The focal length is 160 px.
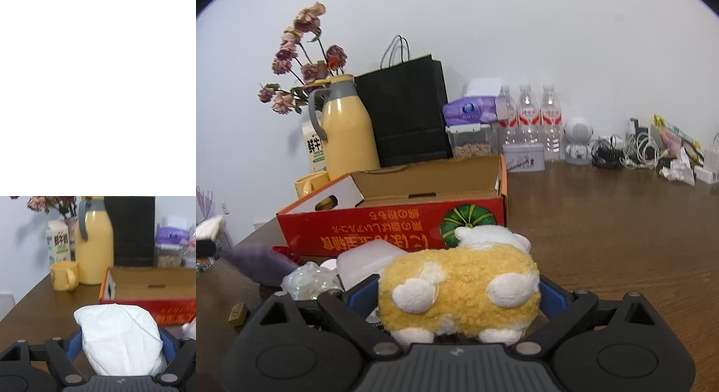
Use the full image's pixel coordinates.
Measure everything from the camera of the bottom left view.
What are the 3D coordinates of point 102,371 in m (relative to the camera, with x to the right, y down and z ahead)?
(0.002, 0.055, 0.107)

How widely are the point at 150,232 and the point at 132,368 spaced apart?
2.012 feet

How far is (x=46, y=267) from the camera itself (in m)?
0.853

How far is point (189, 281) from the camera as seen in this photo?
1.627 feet

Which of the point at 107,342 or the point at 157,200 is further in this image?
the point at 157,200

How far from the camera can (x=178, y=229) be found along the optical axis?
57.1 cm

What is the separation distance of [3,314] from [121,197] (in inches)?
41.05

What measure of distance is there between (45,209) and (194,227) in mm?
678

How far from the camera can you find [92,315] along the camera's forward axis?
153mm

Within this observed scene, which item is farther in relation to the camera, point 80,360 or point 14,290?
point 14,290

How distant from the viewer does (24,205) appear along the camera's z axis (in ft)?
2.372

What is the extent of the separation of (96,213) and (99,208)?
2.1 centimetres

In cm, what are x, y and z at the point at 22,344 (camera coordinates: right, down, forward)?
(-4.9, 3.1, 9.3)

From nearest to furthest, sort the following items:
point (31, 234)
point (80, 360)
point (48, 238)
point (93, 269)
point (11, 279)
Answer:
point (80, 360) < point (93, 269) < point (48, 238) < point (31, 234) < point (11, 279)

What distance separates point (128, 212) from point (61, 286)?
38.9 centimetres

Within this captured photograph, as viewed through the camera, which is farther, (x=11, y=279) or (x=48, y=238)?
(x=11, y=279)

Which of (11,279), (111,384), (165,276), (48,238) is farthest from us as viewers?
(11,279)

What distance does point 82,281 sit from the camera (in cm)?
58.1

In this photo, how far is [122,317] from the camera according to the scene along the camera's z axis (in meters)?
0.146

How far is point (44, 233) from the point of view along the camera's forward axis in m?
0.776

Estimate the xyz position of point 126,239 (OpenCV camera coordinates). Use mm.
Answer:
(115, -223, 637)

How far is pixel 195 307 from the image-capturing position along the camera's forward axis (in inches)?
11.45

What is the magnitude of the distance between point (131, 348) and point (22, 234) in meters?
0.887
